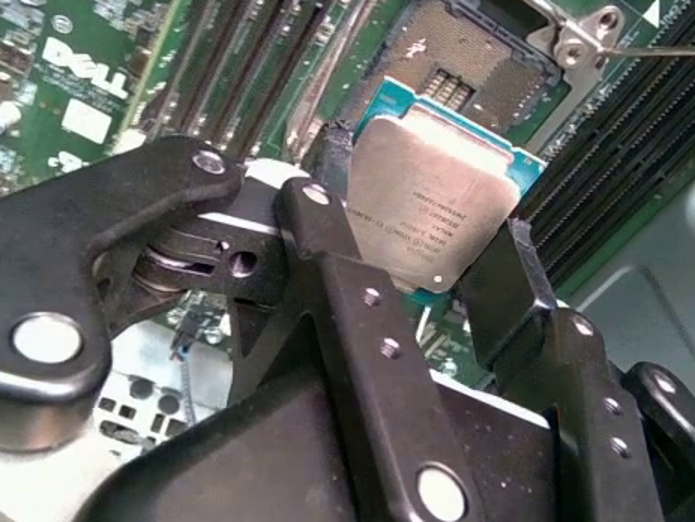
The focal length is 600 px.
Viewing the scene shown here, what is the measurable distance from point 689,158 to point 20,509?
0.669 ft

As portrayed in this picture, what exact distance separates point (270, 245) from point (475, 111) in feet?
0.351

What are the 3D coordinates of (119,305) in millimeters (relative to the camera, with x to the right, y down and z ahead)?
(-37, 7, 98)

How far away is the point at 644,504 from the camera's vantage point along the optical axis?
0.076 metres

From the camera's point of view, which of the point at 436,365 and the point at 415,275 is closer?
the point at 415,275

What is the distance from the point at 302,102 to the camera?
0.618ft

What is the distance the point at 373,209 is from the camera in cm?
14.5

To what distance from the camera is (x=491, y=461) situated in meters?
0.079

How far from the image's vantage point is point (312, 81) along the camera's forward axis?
184 millimetres

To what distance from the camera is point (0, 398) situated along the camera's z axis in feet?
0.183

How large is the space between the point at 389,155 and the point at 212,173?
1.94 inches

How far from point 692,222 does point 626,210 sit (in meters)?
0.021

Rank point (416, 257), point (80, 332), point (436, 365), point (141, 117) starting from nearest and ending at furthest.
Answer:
point (80, 332) → point (416, 257) → point (141, 117) → point (436, 365)

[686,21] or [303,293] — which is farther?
[686,21]

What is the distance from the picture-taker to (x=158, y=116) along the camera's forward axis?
18.9cm

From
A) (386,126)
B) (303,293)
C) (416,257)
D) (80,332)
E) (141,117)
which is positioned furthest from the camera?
(141,117)

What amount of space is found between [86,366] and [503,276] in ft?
0.327

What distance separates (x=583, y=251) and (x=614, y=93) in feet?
0.200

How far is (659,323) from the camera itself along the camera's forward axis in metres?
0.189

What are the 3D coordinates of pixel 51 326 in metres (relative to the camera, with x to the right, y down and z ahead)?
(-0.030, 0.007, 0.062)

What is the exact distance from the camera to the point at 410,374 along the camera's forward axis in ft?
0.245

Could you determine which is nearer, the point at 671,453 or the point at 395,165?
the point at 671,453

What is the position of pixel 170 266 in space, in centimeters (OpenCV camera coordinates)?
(-3.0, 0.1, 10.1)
